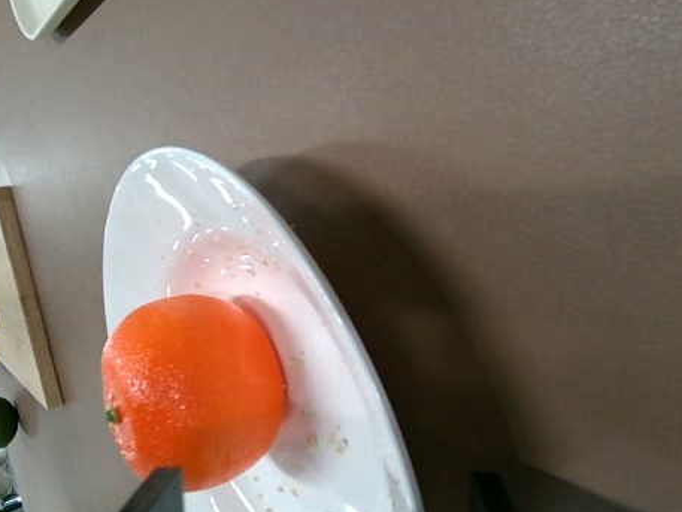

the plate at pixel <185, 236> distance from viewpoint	23.7 centimeters
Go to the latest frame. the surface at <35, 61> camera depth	42.8 centimeters
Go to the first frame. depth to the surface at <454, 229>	15.5 centimeters
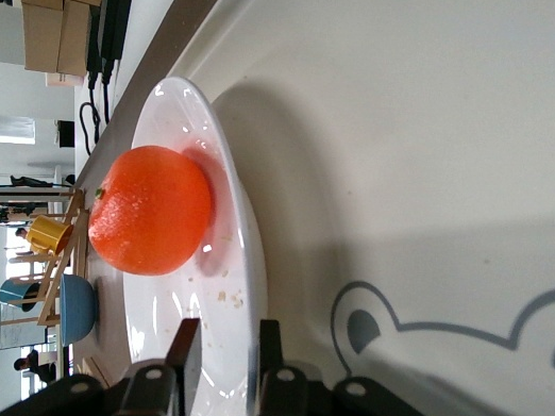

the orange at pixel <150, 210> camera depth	20.7 centimeters
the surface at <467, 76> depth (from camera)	11.3 centimeters
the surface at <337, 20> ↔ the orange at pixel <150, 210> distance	12.5 centimeters
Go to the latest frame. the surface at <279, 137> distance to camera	19.4 centimeters
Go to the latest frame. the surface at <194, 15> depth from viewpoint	30.3 centimeters
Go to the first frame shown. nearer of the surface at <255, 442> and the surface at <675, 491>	The surface at <675, 491>
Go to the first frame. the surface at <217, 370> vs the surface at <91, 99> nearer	The surface at <217, 370>
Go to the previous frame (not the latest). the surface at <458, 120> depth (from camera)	14.7 centimeters
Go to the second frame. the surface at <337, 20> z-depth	15.8 centimeters
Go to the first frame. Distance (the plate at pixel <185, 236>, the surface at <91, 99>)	16.7 centimeters
